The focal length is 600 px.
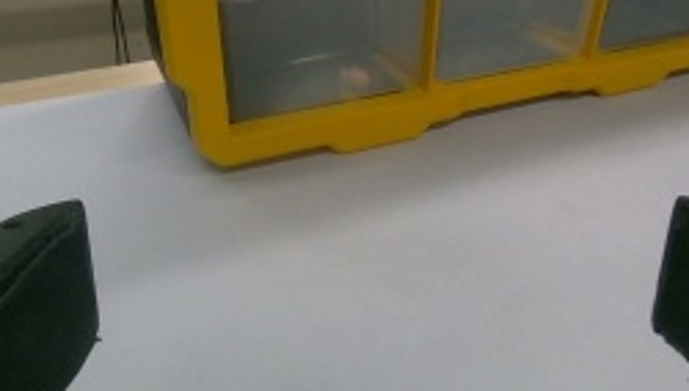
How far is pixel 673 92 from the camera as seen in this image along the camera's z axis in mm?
408

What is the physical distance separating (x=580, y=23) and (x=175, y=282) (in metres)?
0.291

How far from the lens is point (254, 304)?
23.5 cm

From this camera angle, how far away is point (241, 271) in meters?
0.250

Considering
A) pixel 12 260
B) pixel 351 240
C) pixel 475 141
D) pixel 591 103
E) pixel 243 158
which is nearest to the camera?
pixel 12 260

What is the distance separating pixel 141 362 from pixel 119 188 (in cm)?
11.6

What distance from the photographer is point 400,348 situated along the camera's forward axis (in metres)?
0.220

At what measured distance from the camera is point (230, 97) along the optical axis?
298 millimetres

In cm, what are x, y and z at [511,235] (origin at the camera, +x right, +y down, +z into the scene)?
(7.5, 1.8, 27.5)

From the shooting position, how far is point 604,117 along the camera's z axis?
0.375 m

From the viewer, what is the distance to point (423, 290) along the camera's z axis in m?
0.244

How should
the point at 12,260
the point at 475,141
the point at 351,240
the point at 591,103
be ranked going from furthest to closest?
1. the point at 591,103
2. the point at 475,141
3. the point at 351,240
4. the point at 12,260

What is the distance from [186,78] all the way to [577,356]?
199 mm

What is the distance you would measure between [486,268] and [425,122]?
0.114 meters

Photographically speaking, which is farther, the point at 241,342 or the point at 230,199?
the point at 230,199

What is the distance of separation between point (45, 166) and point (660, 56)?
1.265 feet

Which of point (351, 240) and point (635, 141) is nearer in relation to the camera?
point (351, 240)

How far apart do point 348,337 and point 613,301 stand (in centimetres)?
10.8

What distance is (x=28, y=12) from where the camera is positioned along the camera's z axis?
4.078 ft

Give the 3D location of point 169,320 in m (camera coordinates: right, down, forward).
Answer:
(-0.067, 0.048, 0.226)

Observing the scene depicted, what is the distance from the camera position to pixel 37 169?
0.311 metres

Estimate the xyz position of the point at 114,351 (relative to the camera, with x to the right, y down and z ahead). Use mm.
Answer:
(-83, 56, 213)

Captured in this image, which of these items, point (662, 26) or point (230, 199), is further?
point (662, 26)
